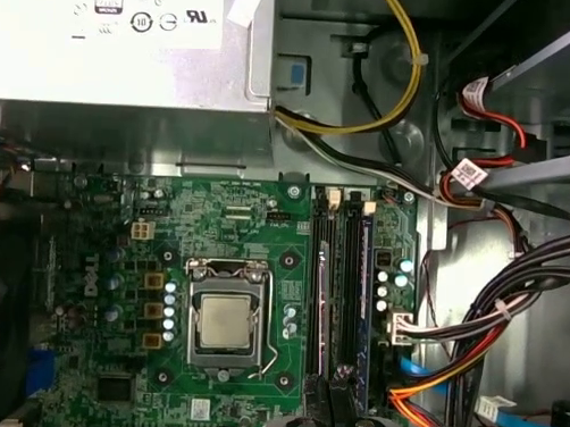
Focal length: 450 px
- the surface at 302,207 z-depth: 283 millimeters.
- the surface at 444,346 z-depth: 279 millimeters.
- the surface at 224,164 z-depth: 285 millimeters.
